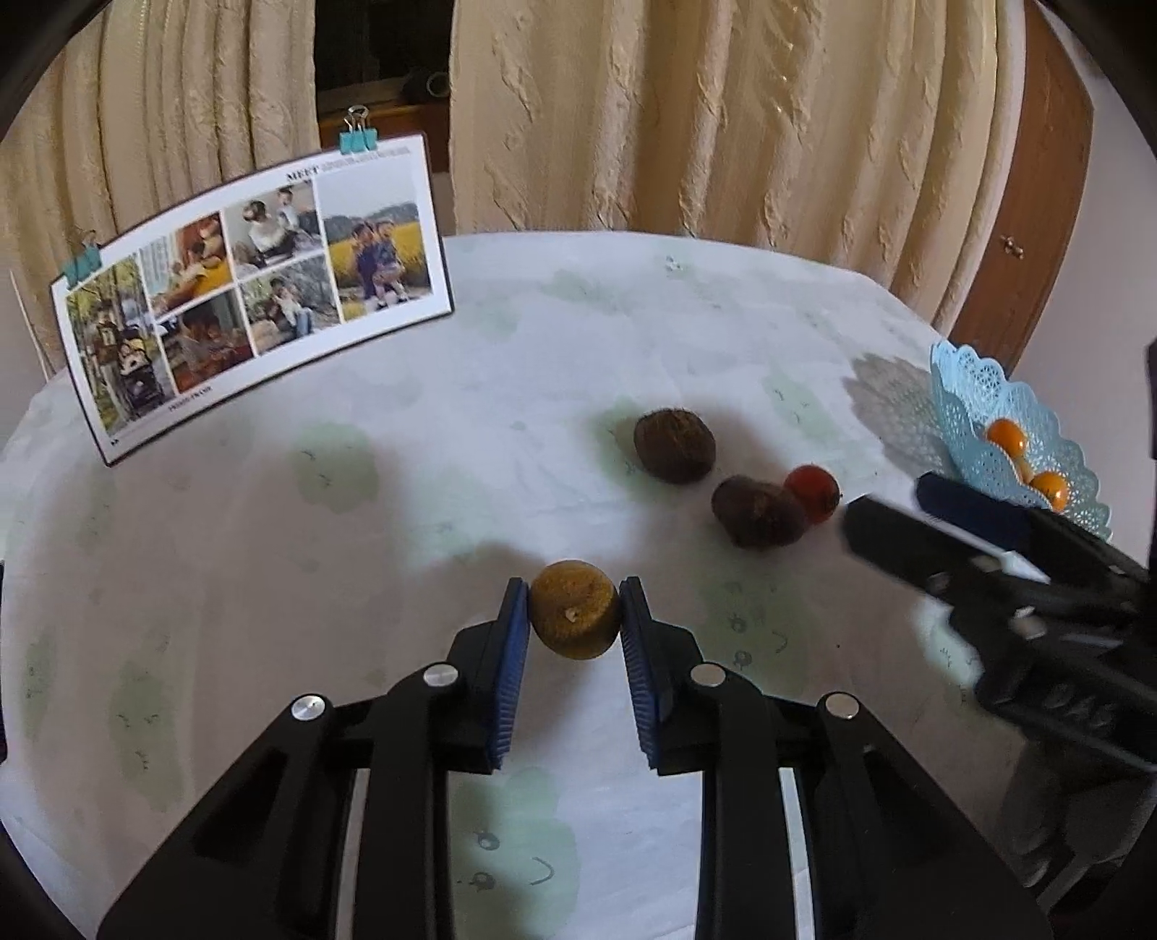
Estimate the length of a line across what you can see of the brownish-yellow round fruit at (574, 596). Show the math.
Physical span ≈ 2.7 cm
Edge pixels: (574, 560), (574, 659)
Span in pixels = 659 − 560 = 99 px
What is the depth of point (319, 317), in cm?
24.8
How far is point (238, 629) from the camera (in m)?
0.134
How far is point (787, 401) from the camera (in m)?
0.263
